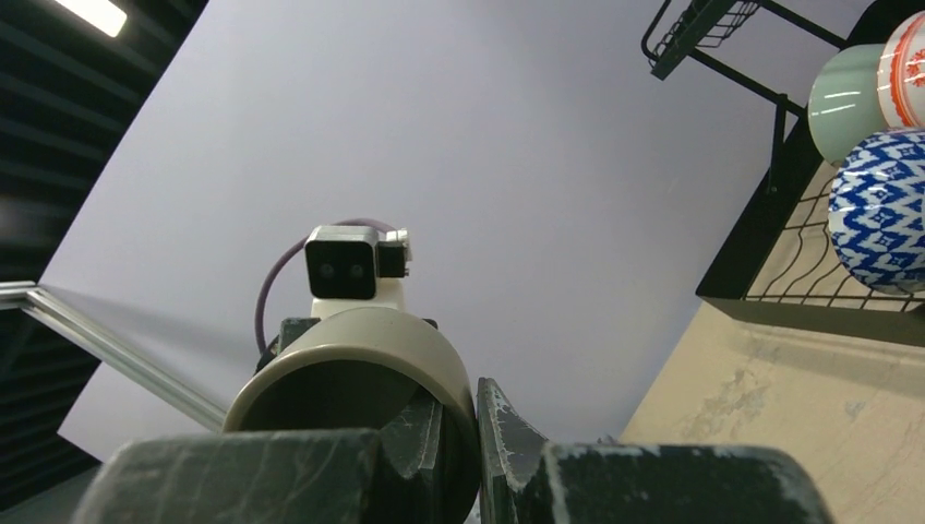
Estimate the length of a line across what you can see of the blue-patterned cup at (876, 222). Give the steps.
Actual size ≈ 10.6 cm
Endpoints: (876, 133), (876, 290)
Size in the image = 290 - 133 = 157 px
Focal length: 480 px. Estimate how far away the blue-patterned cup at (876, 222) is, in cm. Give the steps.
Distance from the camera = focal length · actual size / size in the image = 480 · 10.6 / 157 = 32.4 cm
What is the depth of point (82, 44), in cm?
169.1
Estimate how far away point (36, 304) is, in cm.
74.5
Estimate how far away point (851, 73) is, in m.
0.40
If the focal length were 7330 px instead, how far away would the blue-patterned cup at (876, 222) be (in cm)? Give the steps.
Distance from the camera = focal length · actual size / size in the image = 7330 · 10.6 / 157 = 494.9 cm
